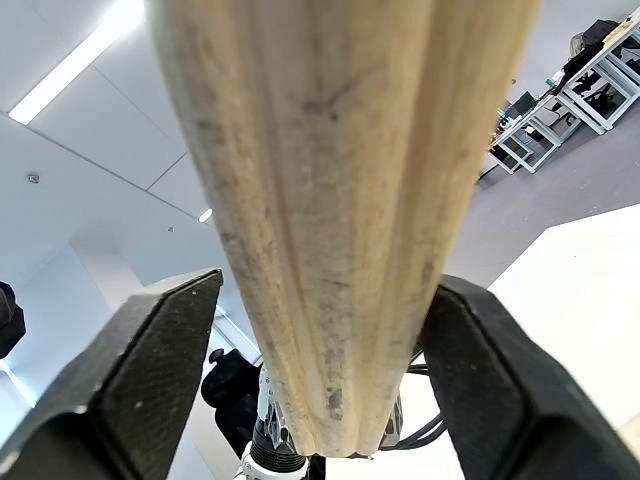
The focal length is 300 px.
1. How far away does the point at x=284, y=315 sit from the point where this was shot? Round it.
7 cm
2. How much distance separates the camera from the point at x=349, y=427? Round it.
11 cm
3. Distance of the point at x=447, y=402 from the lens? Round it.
7 cm
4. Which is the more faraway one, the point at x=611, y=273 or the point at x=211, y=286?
The point at x=611, y=273
